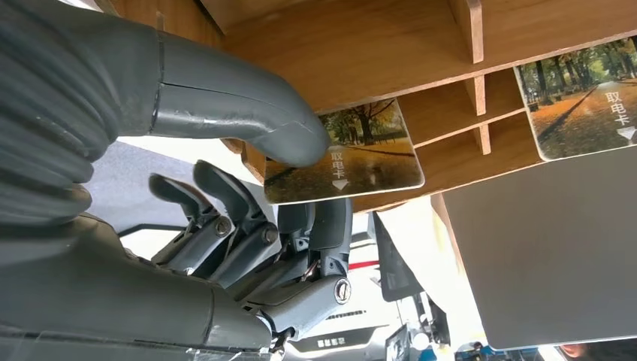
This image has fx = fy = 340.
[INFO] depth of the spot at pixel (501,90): 4 inches.
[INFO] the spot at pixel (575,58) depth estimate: 4 inches.
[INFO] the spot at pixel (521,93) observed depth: 4 inches.
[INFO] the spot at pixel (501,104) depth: 4 inches.
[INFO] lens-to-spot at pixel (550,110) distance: 4 inches.
